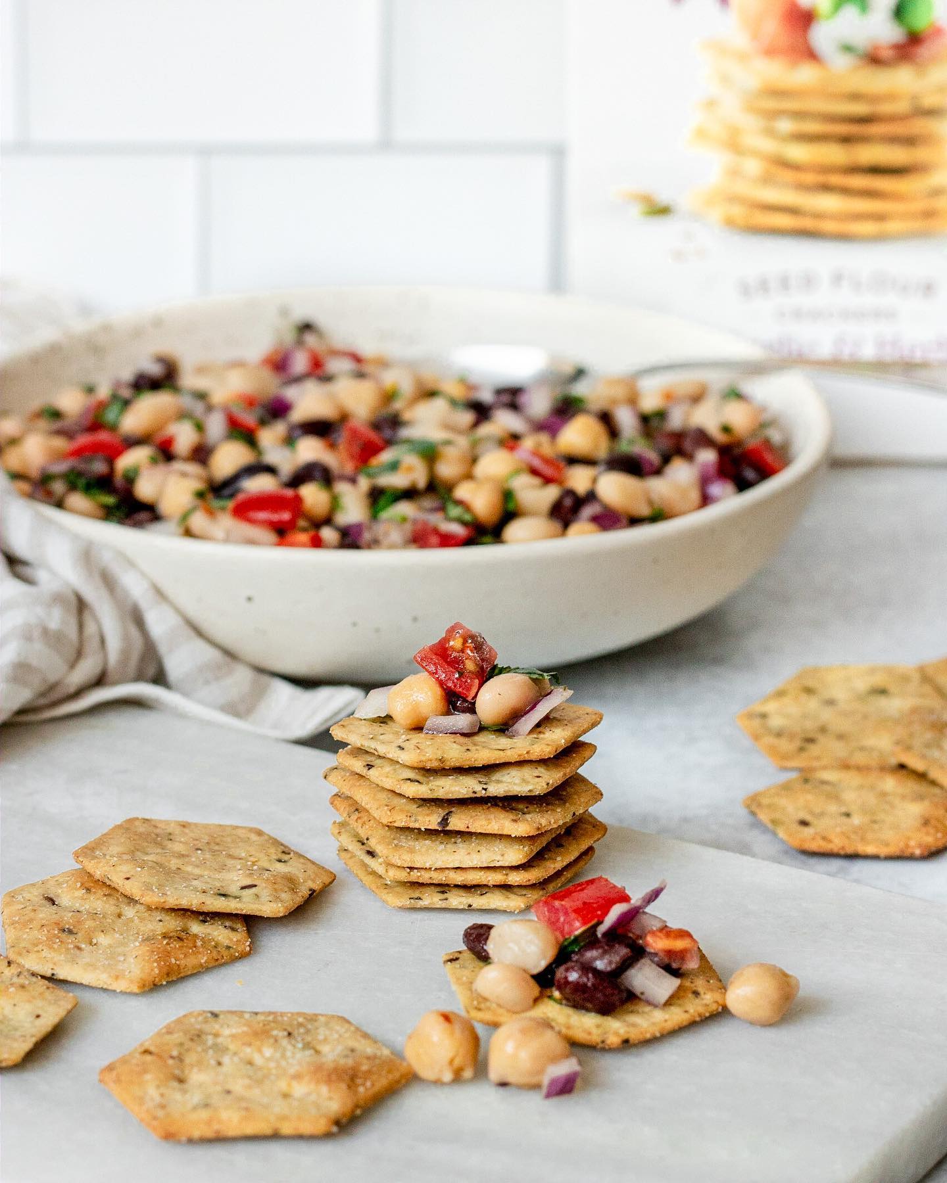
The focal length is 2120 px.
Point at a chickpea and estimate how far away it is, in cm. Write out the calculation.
Pixel: (523, 1052)
Edges: (486, 1073), (558, 1032)
Size in pixels = √((558 - 486)² + (1073 - 1032)²) = 83 px
Actual size ≈ 1.2 cm
Depth = focal length · actual size / size in pixels = 2120 · 1.2 / 83 = 30.7 cm
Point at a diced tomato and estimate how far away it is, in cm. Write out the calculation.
Pixel: (579, 905)
Edges: (538, 919), (624, 888)
Size in pixels = √((624 - 538)² + (919 - 888)²) = 91 px
Actual size ≈ 1.5 cm
Depth = focal length · actual size / size in pixels = 2120 · 1.5 / 91 = 34.9 cm
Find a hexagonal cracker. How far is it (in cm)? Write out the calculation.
Pixel: (252, 1074)
Edges: (100, 1082), (408, 1067)
Size in pixels = √((408 - 100)² + (1082 - 1067)²) = 308 px
Actual size ≈ 4.6 cm
Depth = focal length · actual size / size in pixels = 2120 · 4.6 / 308 = 31.7 cm
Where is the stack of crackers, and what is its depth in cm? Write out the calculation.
Pixel: (464, 811)
Edges: (339, 814), (599, 800)
Size in pixels = √((599 - 339)² + (814 - 800)²) = 260 px
Actual size ≈ 4.4 cm
Depth = focal length · actual size / size in pixels = 2120 · 4.4 / 260 = 35.9 cm
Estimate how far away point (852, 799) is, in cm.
41.7
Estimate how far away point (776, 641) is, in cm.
52.2
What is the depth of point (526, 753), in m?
0.351
